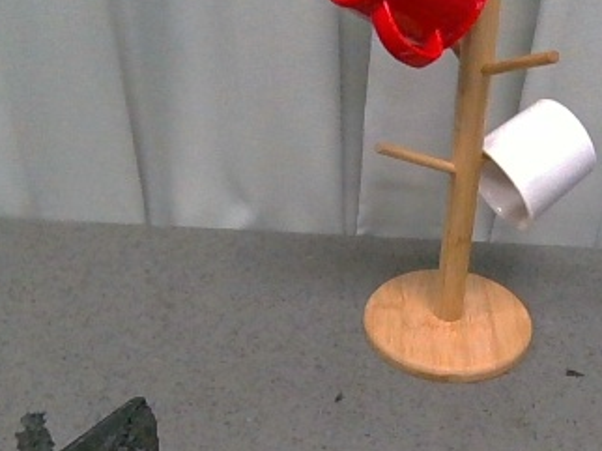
Operator: Suppose the image is cut in two down the middle and only the left piece is saved. Is the wooden mug tree in the saved piece?
Robot: no
Operator: Is the wooden mug tree lost if only the left half of the frame is kept?
Robot: yes
